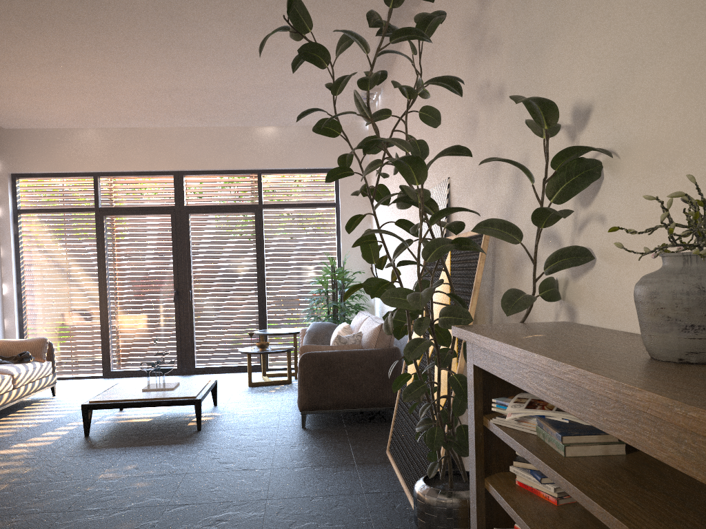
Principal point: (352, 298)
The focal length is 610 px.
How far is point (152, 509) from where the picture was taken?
3666 mm

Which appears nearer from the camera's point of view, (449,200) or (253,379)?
(449,200)

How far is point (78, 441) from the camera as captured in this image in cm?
527

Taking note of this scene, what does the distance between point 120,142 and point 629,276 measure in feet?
26.3

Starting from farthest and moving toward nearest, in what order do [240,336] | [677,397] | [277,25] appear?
1. [240,336]
2. [277,25]
3. [677,397]

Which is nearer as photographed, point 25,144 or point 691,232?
point 691,232

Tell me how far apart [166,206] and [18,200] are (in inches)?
80.1

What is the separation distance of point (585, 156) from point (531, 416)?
0.96m

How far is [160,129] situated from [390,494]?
6.60 metres

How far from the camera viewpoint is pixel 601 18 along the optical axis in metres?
2.05

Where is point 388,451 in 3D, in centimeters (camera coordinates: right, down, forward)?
(27, 116, 461)

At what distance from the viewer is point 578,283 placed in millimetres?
2287

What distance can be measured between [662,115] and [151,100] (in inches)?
250

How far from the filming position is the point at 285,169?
8777mm

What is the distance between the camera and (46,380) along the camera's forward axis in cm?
713

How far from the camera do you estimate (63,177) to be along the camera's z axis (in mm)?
8552

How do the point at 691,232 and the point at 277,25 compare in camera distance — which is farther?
the point at 277,25

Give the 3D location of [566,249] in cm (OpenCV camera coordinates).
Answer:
(77, -18, 219)

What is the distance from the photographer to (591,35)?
6.96 ft

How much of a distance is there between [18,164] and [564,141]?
818cm

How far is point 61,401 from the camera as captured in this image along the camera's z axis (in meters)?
7.09

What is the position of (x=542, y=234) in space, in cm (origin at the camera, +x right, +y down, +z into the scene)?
(81, -27, 261)

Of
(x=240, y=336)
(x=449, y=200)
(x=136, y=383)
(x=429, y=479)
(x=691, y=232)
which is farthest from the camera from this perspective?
(x=240, y=336)
